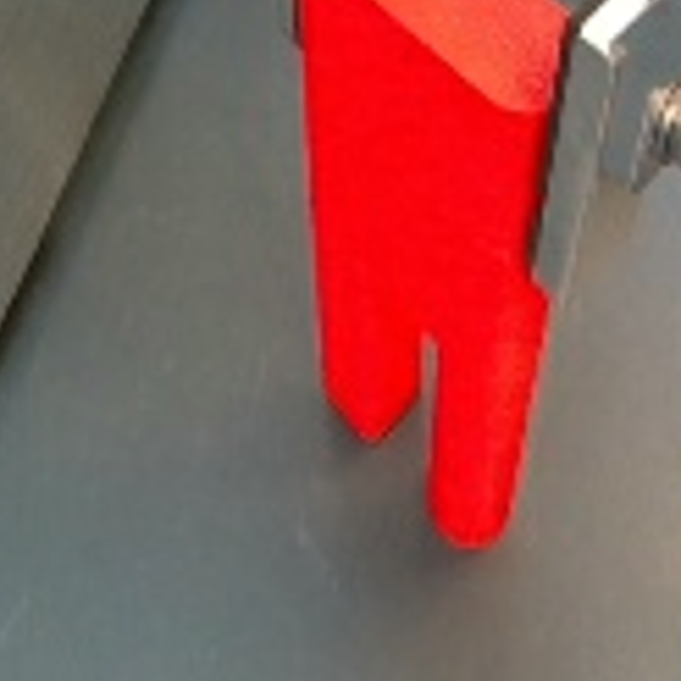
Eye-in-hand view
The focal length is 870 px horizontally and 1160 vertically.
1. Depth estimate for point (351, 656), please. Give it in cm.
18.9cm
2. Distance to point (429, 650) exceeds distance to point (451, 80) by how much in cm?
5.7cm
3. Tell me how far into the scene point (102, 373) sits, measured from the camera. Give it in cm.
22.8cm
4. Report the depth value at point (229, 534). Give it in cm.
20.5cm
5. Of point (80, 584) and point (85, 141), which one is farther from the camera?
point (85, 141)
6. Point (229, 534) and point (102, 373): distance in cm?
5.1cm
